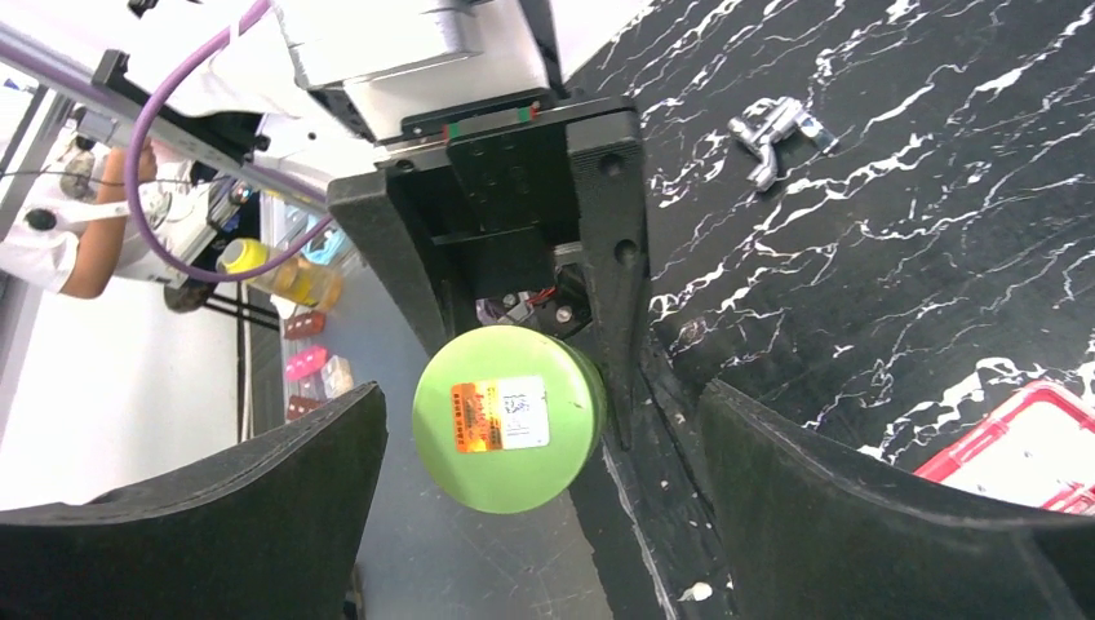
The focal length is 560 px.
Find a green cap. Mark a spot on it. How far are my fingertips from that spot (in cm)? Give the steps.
Where the fingertips would meet: at (541, 387), depth ≈ 14.9 cm
Green cap: at (511, 401), depth ≈ 14.6 cm
Forward = object depth - fingertip depth = 14.6 - 14.9 = -0.3 cm
Right of the fingertips ≈ -0.8 cm
Down from the fingertips ≈ 0.3 cm
Straight-line distance = sqrt(forward^2 + right^2 + down^2) = sqrt((-0.3)^2 + (-0.8)^2 + 0.3^2) = 0.9 cm
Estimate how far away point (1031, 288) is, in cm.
38.7
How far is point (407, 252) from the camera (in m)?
0.19
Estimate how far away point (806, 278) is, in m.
0.48
